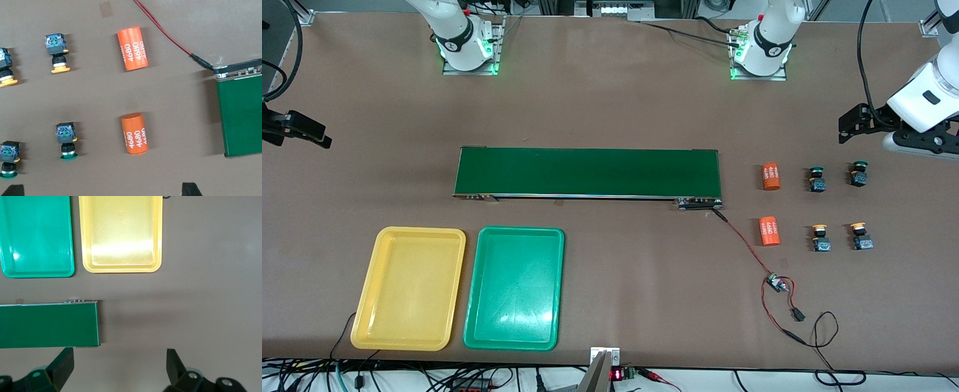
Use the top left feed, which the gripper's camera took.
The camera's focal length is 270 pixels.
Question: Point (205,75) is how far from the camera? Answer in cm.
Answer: Looks like 56.7 centimetres.

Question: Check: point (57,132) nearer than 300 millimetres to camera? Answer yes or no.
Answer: No

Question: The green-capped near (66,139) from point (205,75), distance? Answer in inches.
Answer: I'd say 12.8 inches.

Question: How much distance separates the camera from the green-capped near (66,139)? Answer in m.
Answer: Looks like 0.564 metres.

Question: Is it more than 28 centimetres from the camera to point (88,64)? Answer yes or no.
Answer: Yes

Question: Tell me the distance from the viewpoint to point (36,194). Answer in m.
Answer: Approximately 0.621 metres.

